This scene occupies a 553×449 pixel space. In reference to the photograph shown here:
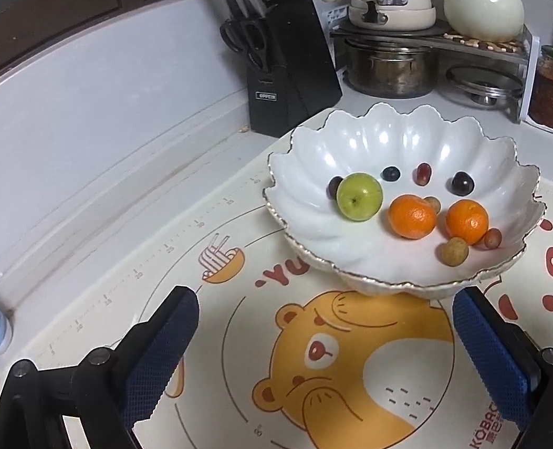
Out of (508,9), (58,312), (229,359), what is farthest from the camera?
(508,9)

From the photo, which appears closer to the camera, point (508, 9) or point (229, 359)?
point (229, 359)

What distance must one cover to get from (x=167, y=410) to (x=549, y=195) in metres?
0.496

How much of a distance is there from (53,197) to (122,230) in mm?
112

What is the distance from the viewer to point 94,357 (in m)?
0.075

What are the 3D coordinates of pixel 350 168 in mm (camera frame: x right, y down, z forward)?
(92, -70, 393)

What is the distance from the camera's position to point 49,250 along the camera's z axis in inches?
14.48

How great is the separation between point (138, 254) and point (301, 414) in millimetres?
266

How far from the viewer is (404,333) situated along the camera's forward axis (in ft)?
0.809

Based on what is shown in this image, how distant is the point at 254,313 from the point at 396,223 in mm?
158

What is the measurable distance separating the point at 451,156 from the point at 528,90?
9.19 inches

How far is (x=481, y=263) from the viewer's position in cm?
25.0

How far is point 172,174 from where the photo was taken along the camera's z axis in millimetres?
486

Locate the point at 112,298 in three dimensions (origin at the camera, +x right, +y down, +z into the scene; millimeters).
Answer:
(-190, 86, 331)

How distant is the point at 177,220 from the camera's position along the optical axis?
0.406 meters

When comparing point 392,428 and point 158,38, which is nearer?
point 392,428

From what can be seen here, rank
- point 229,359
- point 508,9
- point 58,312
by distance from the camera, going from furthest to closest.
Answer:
point 508,9, point 58,312, point 229,359

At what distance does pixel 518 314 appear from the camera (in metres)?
0.224

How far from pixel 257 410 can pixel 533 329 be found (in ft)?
0.809

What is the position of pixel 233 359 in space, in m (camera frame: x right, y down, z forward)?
(-0.039, 0.116, 0.261)

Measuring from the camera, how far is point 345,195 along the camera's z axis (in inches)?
12.49

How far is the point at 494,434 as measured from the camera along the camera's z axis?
0.162 meters

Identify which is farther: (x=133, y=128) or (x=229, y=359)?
(x=133, y=128)
